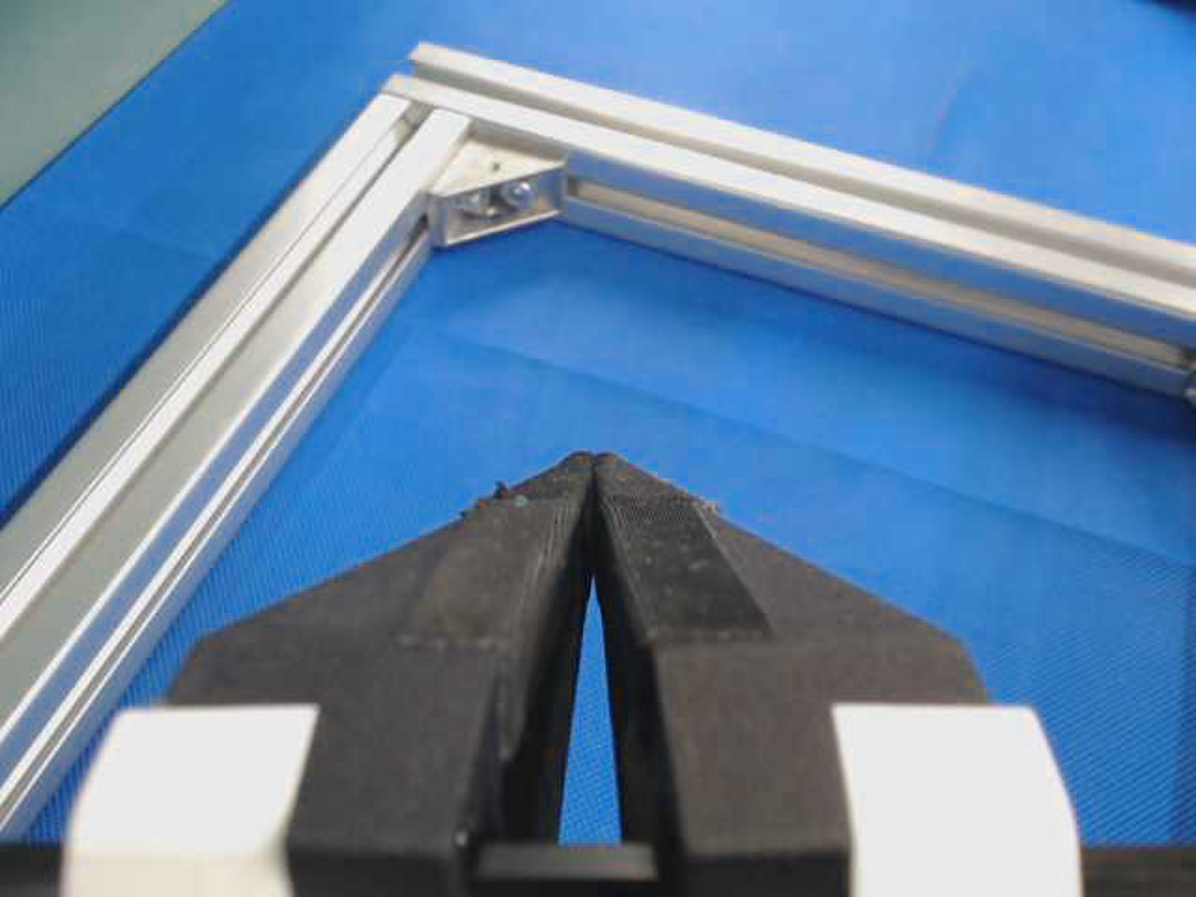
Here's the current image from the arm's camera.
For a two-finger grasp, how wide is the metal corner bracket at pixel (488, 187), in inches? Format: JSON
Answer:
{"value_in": 1.0}
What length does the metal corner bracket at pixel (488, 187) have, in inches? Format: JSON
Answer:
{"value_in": 1.5}
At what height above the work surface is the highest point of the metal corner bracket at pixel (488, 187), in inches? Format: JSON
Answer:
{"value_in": 0.9}
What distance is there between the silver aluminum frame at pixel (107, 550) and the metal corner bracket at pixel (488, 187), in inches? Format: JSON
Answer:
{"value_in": 5.4}
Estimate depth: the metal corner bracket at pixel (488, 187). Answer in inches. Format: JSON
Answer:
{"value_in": 12.4}
